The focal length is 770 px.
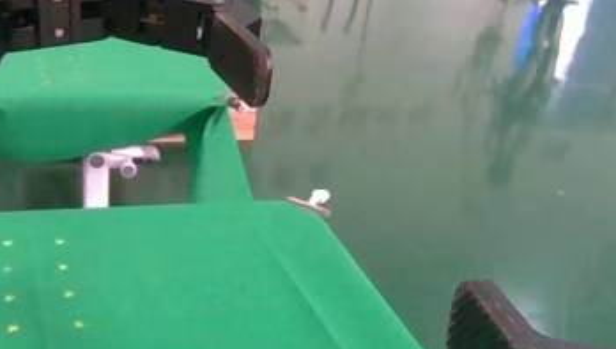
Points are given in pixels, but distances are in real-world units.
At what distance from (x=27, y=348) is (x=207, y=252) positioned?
0.299m

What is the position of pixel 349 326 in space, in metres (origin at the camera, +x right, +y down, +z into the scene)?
(0.046, 0.180, 0.920)

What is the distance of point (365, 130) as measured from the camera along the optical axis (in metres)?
3.056

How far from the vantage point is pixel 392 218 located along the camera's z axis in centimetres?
248.3

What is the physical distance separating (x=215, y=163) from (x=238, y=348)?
0.762 meters

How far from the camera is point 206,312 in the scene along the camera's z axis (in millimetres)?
908

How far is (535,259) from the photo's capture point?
2.347 m

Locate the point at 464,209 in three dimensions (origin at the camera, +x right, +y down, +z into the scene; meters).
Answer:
(0.479, 0.120, 2.582)

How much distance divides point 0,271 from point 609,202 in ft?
7.271

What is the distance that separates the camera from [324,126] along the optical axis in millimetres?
3052

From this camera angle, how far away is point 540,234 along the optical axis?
248.6 cm

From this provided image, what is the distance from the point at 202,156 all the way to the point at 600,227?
1.463m

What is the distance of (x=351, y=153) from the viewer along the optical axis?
2864 millimetres

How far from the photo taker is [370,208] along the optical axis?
8.309ft

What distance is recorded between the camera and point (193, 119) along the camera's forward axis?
1.550 m

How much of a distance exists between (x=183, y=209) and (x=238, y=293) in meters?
0.218

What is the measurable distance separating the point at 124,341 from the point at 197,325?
0.291 ft

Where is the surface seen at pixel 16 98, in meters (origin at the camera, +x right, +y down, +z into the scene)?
(-0.551, -0.148, 1.416)
